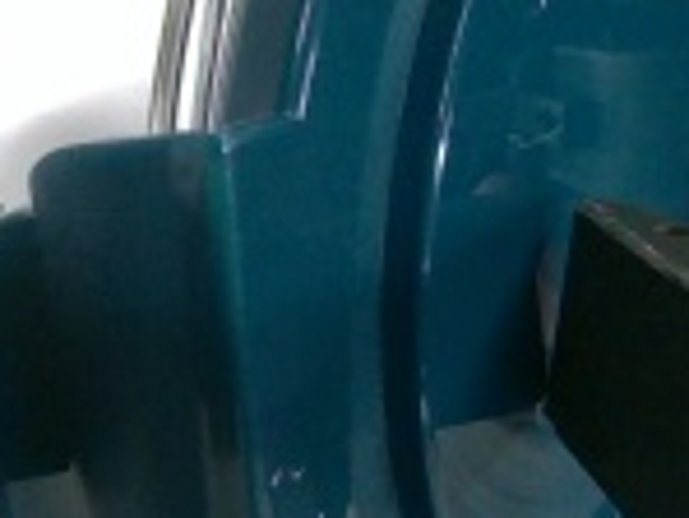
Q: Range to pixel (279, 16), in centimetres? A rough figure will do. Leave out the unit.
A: 9
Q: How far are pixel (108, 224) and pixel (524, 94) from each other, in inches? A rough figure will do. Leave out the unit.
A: 2
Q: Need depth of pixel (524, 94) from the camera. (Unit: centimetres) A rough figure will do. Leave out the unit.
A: 11
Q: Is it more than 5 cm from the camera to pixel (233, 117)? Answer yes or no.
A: yes
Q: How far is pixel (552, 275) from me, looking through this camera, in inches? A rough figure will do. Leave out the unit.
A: 5
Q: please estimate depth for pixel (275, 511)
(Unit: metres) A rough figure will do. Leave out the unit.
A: 0.09
